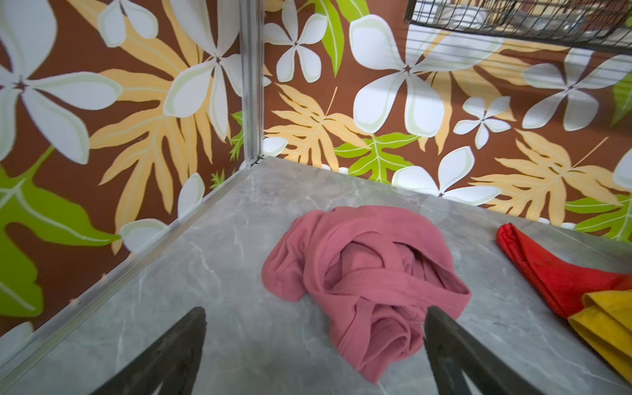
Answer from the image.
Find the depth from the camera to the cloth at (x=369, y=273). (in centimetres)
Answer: Maybe 21.9 cm.
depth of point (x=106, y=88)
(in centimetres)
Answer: Roughly 24.2 cm.
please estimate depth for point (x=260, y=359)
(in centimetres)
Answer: About 20.4 cm from the camera.
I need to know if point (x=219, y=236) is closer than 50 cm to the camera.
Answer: yes
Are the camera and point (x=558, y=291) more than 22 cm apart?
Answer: yes
